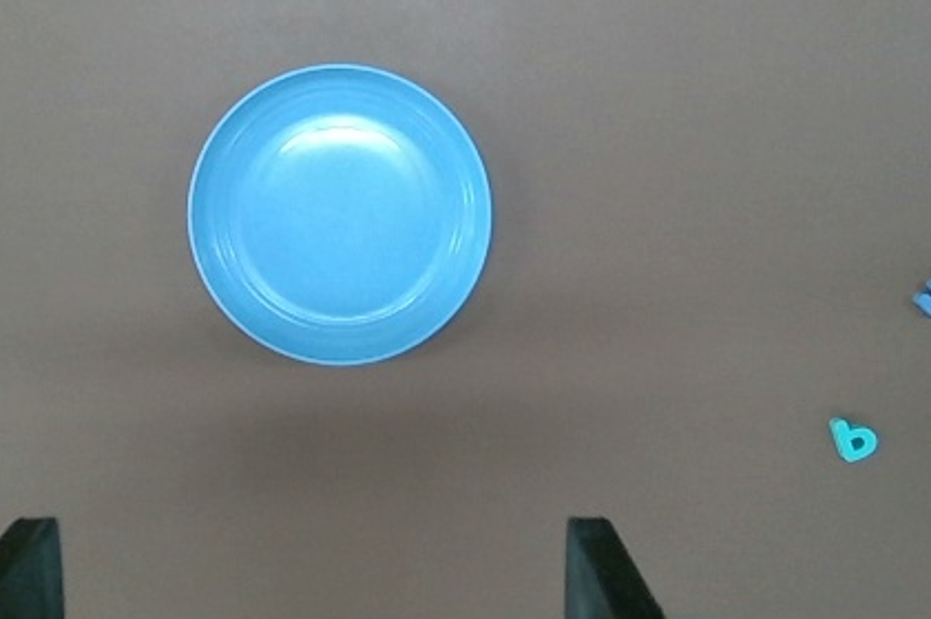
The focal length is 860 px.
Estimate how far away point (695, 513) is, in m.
0.602
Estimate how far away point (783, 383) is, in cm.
59.5
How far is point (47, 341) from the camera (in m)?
0.587
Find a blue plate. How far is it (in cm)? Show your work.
Pixel: (343, 215)
Endpoints: (189, 215), (492, 215)
Size in the image = 492 − 189 = 303 px
Physical size ≈ 19.7 cm
Distance = focal length × physical size ÷ size in the image = 860 × 19.7 ÷ 303 = 55.9 cm
